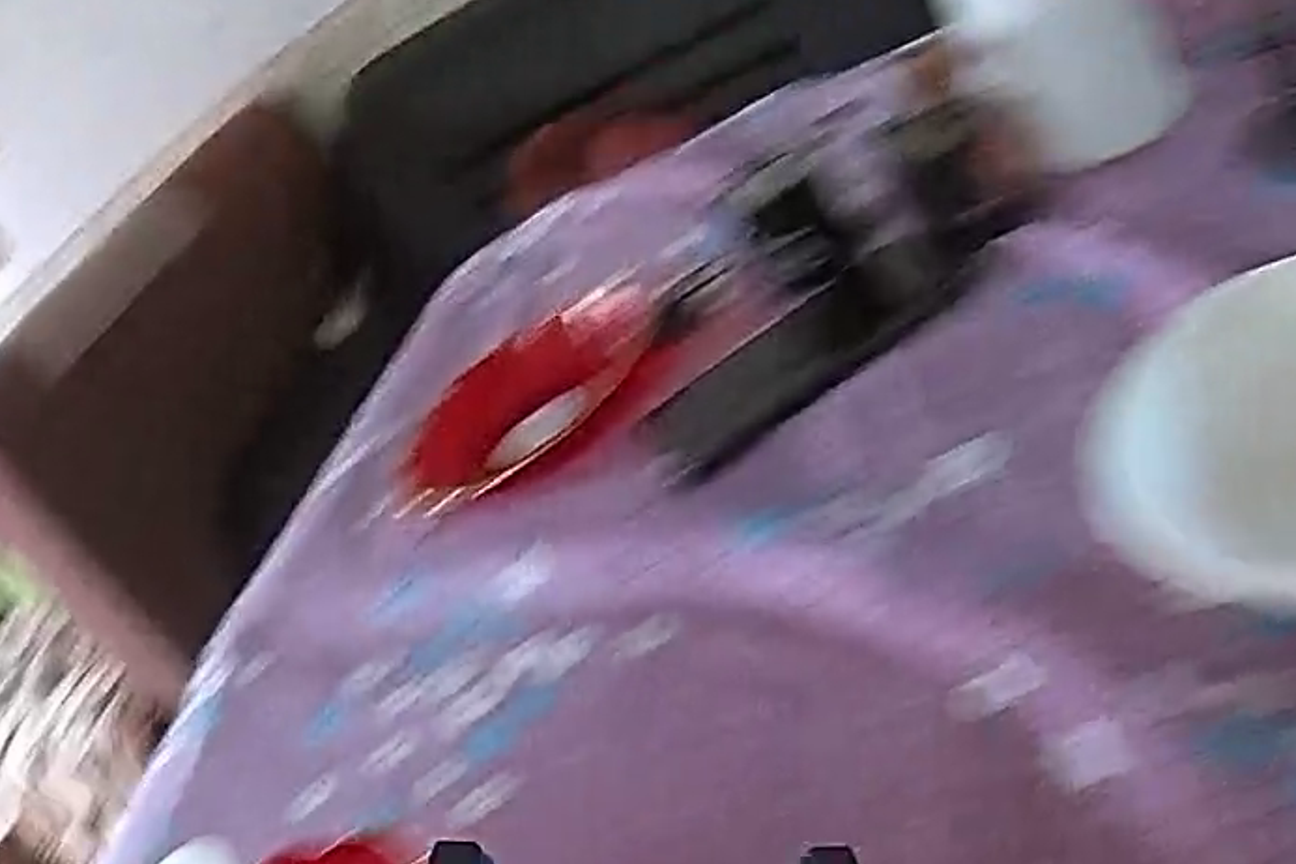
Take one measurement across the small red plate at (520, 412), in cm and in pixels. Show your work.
Actual span ≈ 16.7 cm
Opposite edges: (398, 482), (656, 333)
Span in pixels = √((656 − 398)² + (482 − 333)²) = 298 px
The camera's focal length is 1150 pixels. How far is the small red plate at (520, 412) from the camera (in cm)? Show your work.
Depth = focal length × actual span / span in pixels = 1150 × 16.7 / 298 = 64.4 cm
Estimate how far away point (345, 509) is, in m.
0.698
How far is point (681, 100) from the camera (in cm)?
156.6
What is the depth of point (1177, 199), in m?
0.431
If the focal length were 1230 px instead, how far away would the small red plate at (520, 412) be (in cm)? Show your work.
Depth = focal length × actual span / span in pixels = 1230 × 16.7 / 298 = 68.9 cm
